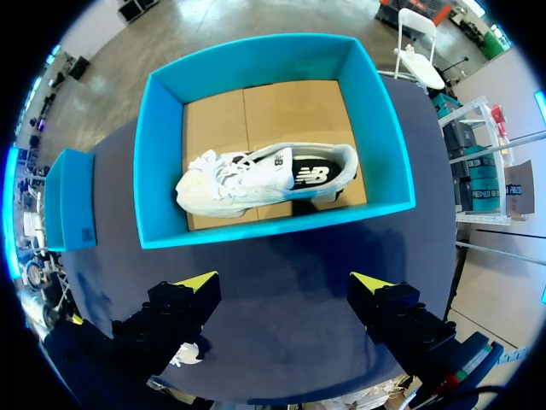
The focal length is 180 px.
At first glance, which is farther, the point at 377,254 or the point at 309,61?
the point at 377,254

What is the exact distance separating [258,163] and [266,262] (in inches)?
7.35

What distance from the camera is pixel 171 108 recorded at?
0.267 meters

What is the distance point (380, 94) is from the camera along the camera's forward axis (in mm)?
199

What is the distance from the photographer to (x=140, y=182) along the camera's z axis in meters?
0.190

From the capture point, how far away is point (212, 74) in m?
0.250

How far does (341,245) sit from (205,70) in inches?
16.62

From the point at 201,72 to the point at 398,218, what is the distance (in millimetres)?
489

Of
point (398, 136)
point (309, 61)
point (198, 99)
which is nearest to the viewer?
point (398, 136)

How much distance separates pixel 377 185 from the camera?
28.1 cm

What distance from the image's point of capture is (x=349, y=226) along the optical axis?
1.073 feet

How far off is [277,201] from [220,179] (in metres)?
0.085

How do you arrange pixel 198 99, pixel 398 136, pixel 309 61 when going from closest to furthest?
pixel 398 136 < pixel 309 61 < pixel 198 99

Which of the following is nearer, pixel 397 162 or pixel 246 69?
pixel 397 162

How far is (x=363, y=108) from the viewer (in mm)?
260

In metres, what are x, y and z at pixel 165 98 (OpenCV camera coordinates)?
(-0.232, -0.217, 0.243)

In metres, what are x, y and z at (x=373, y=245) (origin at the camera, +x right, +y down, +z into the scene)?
(0.178, 0.072, 0.328)

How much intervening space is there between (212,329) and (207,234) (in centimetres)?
28.9

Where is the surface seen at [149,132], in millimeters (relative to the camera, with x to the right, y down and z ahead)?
(-217, -124, 208)

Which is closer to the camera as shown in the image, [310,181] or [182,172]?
[310,181]

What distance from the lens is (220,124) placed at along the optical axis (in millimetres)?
320

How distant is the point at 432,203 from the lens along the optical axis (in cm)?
32.9

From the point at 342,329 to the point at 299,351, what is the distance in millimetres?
117
